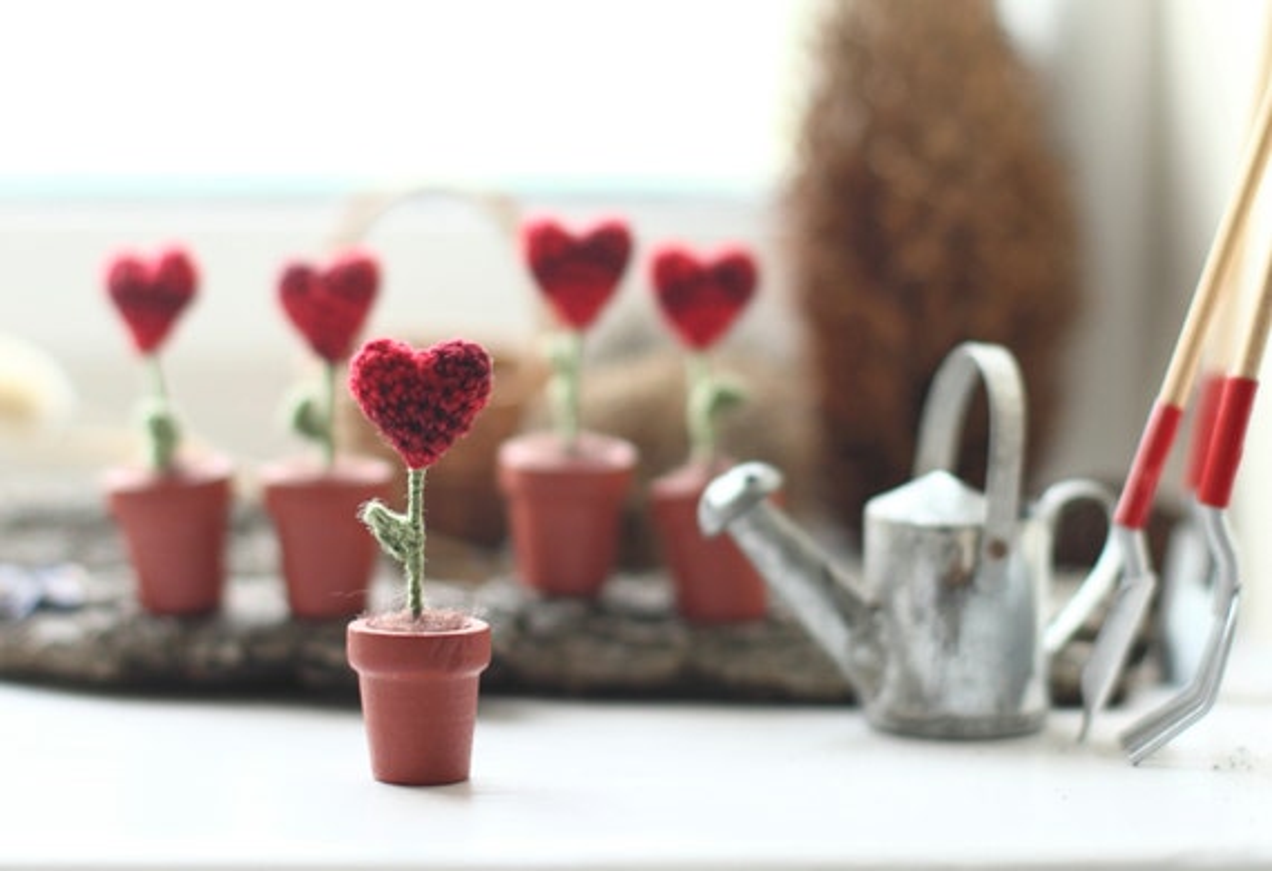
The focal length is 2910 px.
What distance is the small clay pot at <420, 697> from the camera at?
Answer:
~25.3 in
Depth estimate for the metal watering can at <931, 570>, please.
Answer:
~27.4 in
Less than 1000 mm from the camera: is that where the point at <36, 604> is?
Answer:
yes
